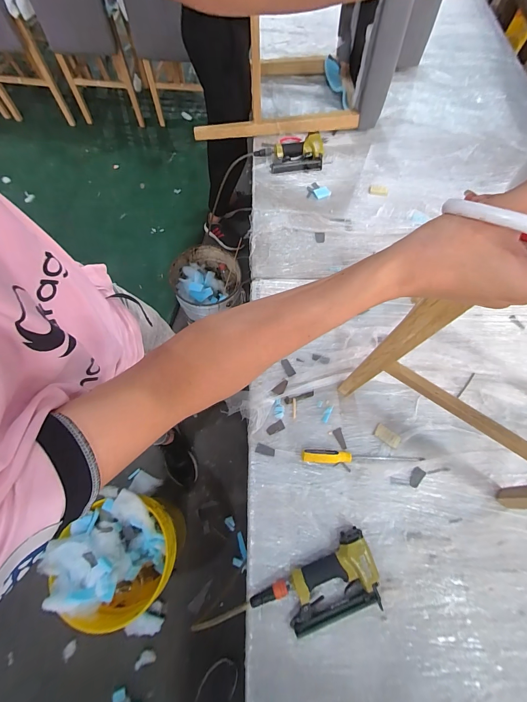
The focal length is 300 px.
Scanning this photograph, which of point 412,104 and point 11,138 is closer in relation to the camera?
point 412,104

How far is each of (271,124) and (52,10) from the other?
1456 millimetres

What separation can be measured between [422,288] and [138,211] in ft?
6.27

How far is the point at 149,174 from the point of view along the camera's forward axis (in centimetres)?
182.6

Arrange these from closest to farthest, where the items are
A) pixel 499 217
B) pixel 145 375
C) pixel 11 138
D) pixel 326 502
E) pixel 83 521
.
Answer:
pixel 499 217 → pixel 145 375 → pixel 326 502 → pixel 83 521 → pixel 11 138

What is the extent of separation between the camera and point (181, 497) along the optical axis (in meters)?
1.21

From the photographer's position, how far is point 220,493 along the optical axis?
121.9 centimetres

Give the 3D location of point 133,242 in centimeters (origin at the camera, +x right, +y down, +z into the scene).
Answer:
(-72.9, -60.7, 168.4)

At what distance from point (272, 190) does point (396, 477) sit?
36.14 inches

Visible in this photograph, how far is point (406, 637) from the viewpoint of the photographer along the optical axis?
1.952 feet

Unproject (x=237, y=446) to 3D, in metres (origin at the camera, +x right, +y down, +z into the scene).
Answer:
(-0.115, 0.415, 1.309)

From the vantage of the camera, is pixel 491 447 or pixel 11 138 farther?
pixel 11 138

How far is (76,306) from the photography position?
35.0cm

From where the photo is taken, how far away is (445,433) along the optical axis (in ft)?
2.38

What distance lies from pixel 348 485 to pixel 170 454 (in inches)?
31.83

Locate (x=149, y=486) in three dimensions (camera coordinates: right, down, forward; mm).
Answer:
(-460, 550, 1219)

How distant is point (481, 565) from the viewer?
2.094ft

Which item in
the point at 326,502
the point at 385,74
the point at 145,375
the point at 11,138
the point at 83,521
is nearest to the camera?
the point at 145,375

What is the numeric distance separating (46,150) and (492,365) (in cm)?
256.3

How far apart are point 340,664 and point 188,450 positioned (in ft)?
2.79

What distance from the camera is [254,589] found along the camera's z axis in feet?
2.04

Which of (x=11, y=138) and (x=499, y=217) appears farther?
(x=11, y=138)

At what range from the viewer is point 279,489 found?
68.4cm
